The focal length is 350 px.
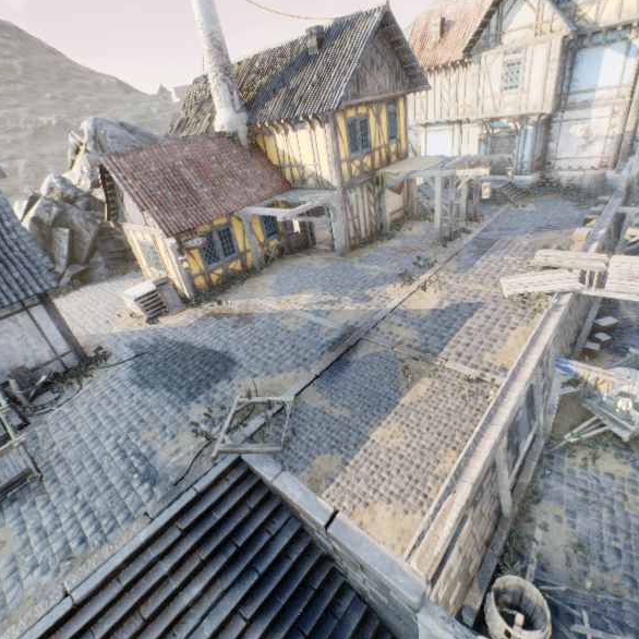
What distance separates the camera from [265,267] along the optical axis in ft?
52.9

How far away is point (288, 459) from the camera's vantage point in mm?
7263

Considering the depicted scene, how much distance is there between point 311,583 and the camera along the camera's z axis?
22.2ft

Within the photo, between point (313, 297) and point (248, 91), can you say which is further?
point (248, 91)

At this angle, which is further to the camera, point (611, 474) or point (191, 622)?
point (611, 474)

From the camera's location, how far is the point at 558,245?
1305 centimetres

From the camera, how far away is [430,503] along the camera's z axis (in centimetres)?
608

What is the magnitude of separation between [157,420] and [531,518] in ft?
31.1

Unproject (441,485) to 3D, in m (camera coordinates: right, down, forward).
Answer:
(2.16, 2.94, 6.31)

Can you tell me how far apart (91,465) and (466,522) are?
25.8 ft

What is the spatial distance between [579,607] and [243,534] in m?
6.83

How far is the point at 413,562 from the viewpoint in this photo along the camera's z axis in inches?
211

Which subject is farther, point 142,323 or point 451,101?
point 451,101

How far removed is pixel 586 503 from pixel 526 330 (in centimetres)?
436

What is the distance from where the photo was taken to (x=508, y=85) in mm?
17414

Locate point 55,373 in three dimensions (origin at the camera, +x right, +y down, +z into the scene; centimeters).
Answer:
(-832, 168, 1096)

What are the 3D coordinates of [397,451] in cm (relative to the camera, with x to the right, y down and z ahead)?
(155, 261, 701)

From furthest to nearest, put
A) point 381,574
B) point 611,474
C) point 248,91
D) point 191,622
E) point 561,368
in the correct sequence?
1. point 248,91
2. point 611,474
3. point 561,368
4. point 191,622
5. point 381,574

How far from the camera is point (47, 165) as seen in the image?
49364 mm

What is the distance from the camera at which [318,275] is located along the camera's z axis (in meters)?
14.6

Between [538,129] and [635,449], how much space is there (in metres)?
15.7

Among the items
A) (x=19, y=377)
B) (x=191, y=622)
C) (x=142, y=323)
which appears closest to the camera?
(x=191, y=622)

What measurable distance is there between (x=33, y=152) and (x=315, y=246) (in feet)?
199
